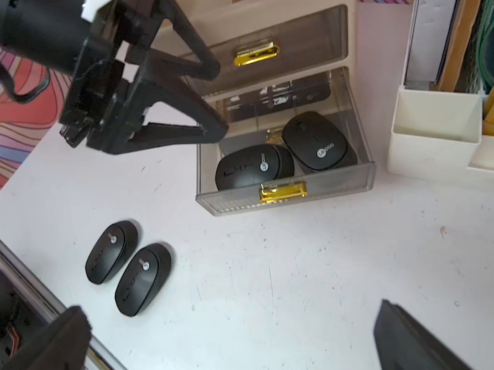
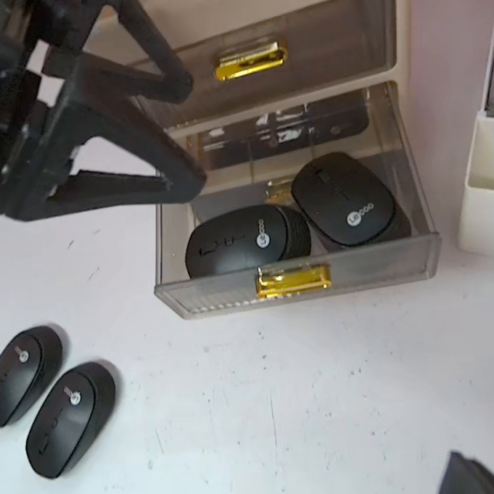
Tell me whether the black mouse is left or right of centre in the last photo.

left

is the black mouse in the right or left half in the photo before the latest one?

left

